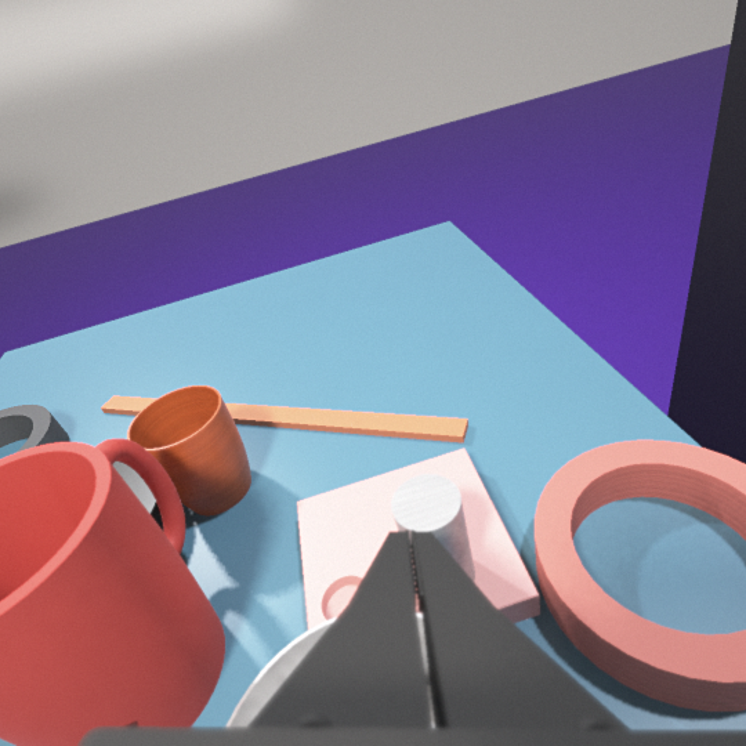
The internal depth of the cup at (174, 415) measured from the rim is 6 cm.
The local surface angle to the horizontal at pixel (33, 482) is 90 degrees.
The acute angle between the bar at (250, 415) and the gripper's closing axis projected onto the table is 18 degrees.
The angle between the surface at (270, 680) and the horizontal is 89 degrees.
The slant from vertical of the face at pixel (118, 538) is 0 degrees.
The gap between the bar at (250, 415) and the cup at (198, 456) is 3 cm.
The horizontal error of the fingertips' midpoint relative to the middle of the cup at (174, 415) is 17 cm.
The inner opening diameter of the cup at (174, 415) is 5 cm.
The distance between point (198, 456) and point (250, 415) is 9 cm.
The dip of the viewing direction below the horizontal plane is 35 degrees.
